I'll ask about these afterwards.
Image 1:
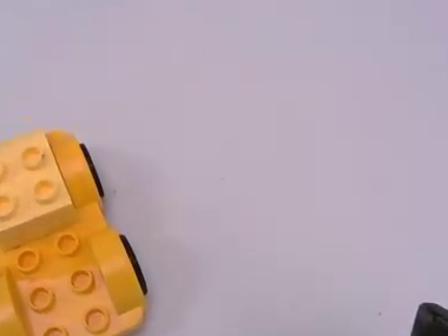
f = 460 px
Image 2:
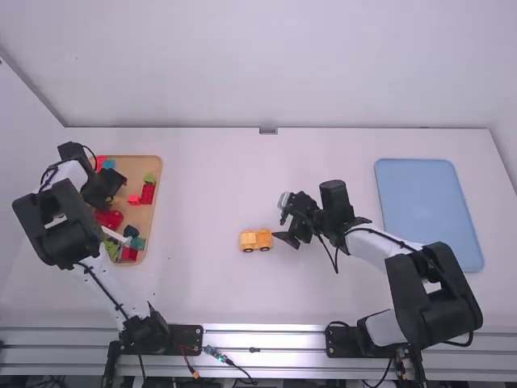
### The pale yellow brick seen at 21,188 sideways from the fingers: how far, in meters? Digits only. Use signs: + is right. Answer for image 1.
-0.063

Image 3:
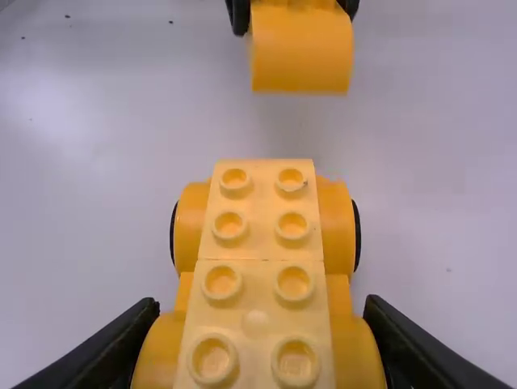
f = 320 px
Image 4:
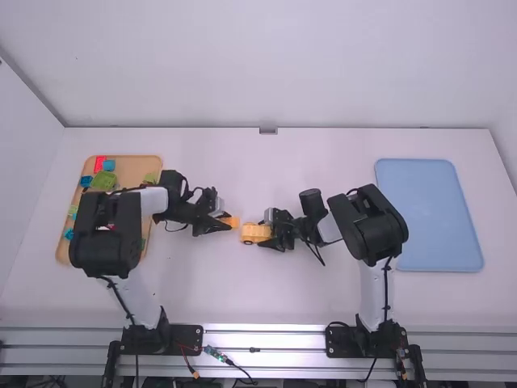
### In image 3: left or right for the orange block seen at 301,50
right

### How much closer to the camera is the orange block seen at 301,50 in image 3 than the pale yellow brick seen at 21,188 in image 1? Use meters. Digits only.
0.079

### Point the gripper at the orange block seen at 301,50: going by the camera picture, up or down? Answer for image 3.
up

